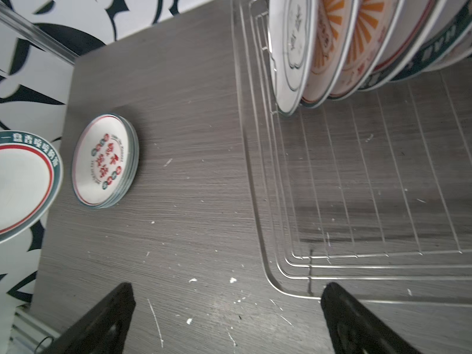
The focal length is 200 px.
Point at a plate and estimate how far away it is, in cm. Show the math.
Location: (10, 166)
Endpoints: (10, 130), (10, 237)
Size in pixels = 237 - 130 = 107 px
Physical size ≈ 18.0 cm
Distance = focal length * physical size / size in pixels = 200 * 18.0 / 107 = 33.6 cm
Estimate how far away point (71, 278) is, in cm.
47.9
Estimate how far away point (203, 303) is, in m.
0.326
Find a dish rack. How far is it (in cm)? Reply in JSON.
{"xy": [386, 177], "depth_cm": 24.7}
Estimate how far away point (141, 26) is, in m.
0.540
